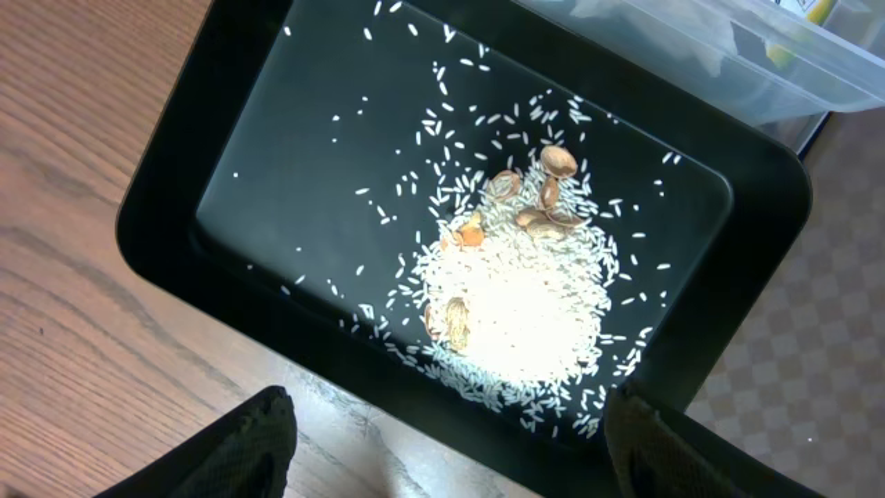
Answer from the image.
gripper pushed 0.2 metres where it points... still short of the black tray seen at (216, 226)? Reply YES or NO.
NO.

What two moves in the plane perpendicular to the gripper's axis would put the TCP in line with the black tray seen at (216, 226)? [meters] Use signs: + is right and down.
(-0.126, 0.024)

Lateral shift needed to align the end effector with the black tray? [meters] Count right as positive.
-0.126

